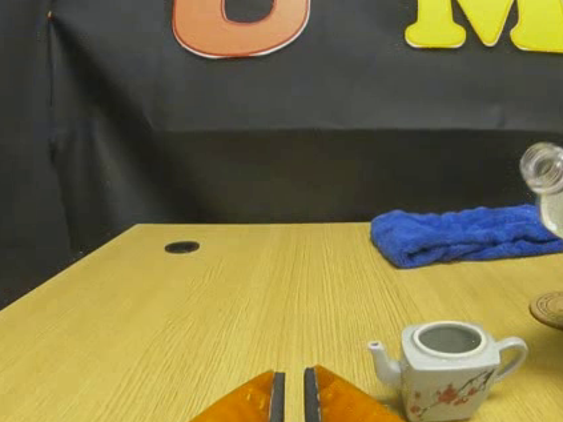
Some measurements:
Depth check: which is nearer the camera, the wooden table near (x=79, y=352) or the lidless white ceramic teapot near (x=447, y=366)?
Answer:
Looks like the lidless white ceramic teapot.
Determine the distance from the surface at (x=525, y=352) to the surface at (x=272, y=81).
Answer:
About 585mm.
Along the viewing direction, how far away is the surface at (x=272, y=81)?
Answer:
Close to 660mm.
